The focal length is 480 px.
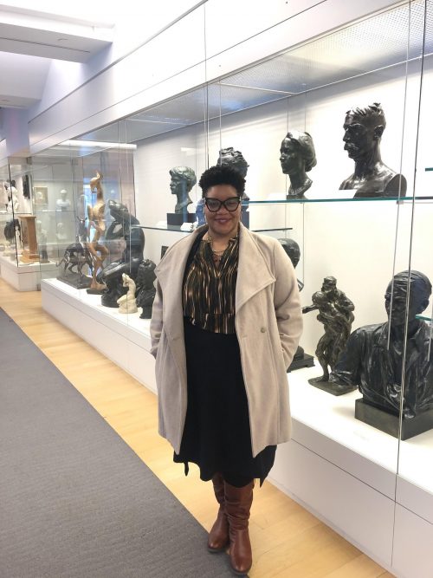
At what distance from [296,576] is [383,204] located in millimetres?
1664

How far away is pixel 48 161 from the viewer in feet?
21.0

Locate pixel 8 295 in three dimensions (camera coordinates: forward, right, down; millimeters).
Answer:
(7895, -3410, 113)

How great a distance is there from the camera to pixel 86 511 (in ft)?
7.55

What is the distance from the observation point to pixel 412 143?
6.41 feet

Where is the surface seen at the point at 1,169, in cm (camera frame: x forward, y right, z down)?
(923, -412, -229)

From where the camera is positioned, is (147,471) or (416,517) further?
(147,471)

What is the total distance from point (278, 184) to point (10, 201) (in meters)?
7.38

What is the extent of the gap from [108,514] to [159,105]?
2650 mm

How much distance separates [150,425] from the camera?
3.20 m

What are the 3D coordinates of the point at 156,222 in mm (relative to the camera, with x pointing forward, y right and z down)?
(4012, -501, -555)

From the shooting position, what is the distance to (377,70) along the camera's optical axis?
2336mm

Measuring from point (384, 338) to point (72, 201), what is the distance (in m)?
4.68

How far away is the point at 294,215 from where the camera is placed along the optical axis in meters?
2.92

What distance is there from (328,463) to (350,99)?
5.98 ft

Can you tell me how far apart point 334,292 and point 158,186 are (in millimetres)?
2010

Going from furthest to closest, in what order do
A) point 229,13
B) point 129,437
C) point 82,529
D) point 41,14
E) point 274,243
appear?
1. point 41,14
2. point 129,437
3. point 229,13
4. point 82,529
5. point 274,243

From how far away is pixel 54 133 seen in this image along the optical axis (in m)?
5.78

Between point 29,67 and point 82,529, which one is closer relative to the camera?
point 82,529

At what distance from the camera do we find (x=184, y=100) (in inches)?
126

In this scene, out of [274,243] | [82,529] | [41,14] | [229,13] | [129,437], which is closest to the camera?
[274,243]

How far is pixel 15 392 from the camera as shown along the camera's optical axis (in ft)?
12.5

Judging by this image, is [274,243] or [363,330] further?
[363,330]
